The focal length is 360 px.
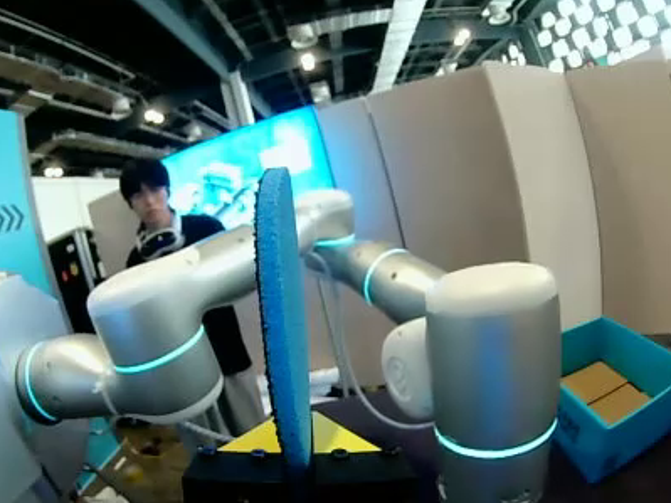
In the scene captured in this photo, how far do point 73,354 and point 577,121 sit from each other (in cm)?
250.6

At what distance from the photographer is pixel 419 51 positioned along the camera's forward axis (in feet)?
18.659

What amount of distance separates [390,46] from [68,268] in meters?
5.563

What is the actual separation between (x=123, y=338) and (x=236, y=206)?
1.523 meters

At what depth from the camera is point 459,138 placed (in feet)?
5.576

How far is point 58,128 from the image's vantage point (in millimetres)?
4156

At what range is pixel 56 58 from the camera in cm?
310.1

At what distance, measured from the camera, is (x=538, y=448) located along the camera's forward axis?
0.600 ft

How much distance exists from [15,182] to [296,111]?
6.557ft

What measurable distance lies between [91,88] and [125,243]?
3.477 m

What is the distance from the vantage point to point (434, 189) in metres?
1.845

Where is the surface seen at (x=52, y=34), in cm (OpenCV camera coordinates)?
(-336.4, -287.0, 271.3)

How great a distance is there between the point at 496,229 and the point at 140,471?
2.660 metres

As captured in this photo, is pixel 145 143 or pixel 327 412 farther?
pixel 145 143

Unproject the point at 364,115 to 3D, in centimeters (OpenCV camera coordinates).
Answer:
(17.3, -77.7, 191.4)

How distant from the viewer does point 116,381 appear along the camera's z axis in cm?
32.5

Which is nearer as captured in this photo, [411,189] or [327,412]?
[327,412]

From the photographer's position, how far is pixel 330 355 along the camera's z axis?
2.060 metres

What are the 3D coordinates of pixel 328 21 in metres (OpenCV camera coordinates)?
(-0.013, -3.517, 4.570)

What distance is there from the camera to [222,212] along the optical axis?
1.791 meters

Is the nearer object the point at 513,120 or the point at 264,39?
the point at 513,120

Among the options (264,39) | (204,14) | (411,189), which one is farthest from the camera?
(264,39)

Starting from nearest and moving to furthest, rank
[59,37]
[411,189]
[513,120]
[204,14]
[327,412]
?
[327,412] < [513,120] < [411,189] < [59,37] < [204,14]
